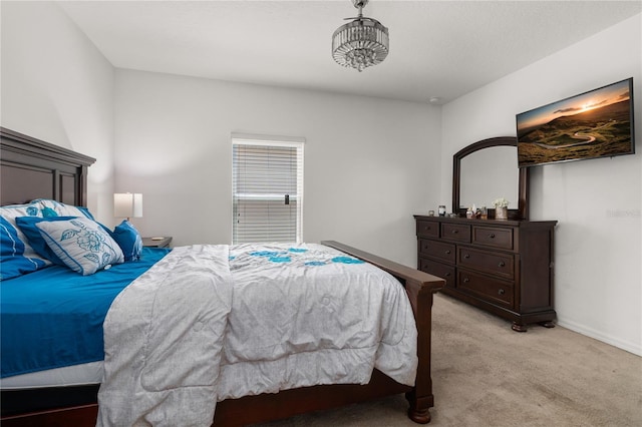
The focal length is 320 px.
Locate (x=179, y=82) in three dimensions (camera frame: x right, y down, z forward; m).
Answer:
(-1.68, -1.55, 3.75)

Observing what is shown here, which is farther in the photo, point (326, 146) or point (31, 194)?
point (326, 146)

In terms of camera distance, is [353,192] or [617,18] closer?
[617,18]

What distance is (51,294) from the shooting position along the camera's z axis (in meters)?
1.28

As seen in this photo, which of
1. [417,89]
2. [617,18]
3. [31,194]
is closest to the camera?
[31,194]

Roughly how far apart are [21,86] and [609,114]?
4.32 m

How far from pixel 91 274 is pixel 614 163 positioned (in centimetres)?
390

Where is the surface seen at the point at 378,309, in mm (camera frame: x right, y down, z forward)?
(285, 473, 1564)

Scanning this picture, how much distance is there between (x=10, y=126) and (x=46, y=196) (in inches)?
19.7

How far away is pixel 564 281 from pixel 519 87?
2.12m

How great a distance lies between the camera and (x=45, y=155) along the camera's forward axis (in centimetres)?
224

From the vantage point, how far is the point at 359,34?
1987mm

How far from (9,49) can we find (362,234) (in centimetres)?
380

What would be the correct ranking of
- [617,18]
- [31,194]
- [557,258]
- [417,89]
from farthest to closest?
1. [417,89]
2. [557,258]
3. [617,18]
4. [31,194]

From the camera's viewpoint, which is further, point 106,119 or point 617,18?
point 106,119

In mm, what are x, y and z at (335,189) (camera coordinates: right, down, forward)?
(200, -324, 4344)

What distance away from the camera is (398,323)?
5.24 feet

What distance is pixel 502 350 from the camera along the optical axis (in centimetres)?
251

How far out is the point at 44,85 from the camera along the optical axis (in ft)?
7.63

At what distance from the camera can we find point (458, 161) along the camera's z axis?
441 centimetres

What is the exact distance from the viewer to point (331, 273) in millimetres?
1681

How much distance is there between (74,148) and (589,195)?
181 inches

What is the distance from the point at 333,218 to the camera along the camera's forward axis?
14.3ft
